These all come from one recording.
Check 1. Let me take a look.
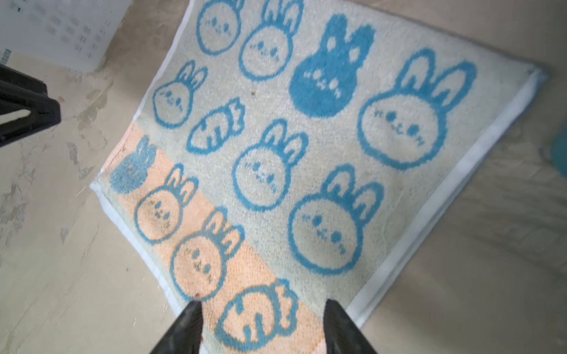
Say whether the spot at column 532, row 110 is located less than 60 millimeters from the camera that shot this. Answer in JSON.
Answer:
{"answer": false}
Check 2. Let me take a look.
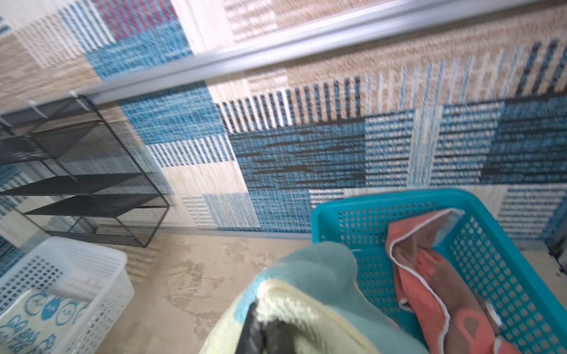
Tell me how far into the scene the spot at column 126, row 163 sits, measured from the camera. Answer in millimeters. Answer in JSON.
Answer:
{"answer_mm": 566}
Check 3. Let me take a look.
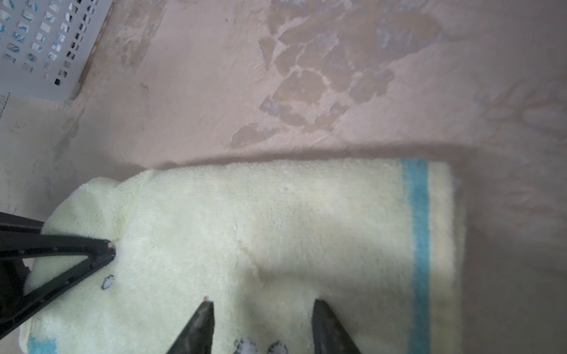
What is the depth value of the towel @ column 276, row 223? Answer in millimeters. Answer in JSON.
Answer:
{"answer_mm": 105}
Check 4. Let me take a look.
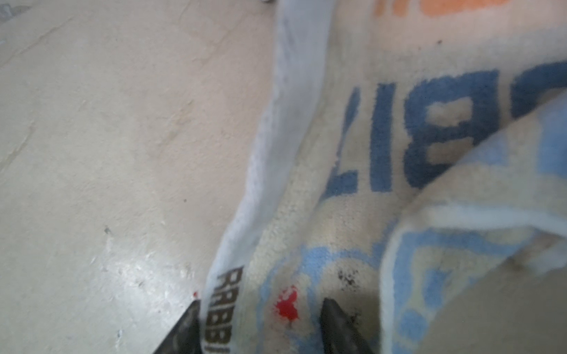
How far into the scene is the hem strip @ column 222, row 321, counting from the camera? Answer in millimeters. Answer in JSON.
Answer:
{"answer_mm": 84}
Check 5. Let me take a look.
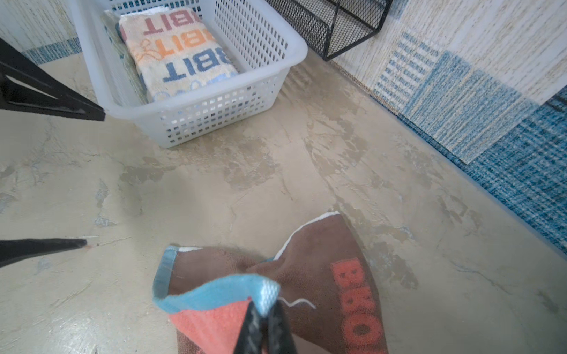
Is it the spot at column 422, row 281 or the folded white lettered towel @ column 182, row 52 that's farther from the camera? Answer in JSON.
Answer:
{"answer": "folded white lettered towel @ column 182, row 52"}
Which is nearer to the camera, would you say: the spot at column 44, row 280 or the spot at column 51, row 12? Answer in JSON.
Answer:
{"answer": "spot at column 44, row 280"}
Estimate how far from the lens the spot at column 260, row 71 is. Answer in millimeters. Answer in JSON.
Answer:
{"answer_mm": 287}
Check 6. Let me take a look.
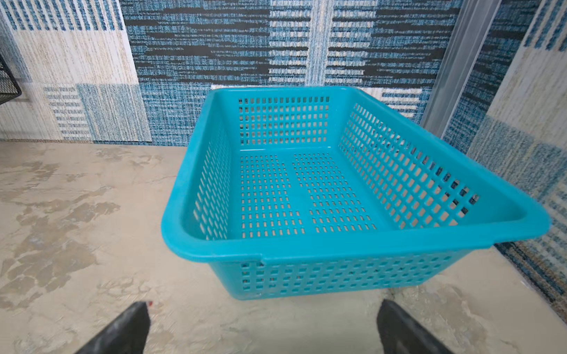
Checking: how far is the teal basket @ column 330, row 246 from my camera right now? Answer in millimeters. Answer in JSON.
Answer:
{"answer_mm": 136}
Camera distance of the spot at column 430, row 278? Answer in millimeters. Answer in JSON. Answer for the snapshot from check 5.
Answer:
{"answer_mm": 291}
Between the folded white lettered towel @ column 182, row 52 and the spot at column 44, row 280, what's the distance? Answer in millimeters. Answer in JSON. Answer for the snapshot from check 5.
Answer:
{"answer_mm": 342}
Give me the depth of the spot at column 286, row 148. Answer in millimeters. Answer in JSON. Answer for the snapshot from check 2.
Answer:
{"answer_mm": 456}
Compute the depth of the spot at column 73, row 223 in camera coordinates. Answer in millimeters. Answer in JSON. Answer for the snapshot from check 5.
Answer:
{"answer_mm": 269}
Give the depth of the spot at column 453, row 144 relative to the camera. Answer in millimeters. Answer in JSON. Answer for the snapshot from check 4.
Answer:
{"answer_mm": 99}
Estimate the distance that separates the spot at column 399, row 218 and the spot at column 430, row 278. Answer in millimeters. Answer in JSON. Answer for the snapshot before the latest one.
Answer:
{"answer_mm": 73}
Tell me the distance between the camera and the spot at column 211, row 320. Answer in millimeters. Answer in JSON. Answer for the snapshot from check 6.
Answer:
{"answer_mm": 199}
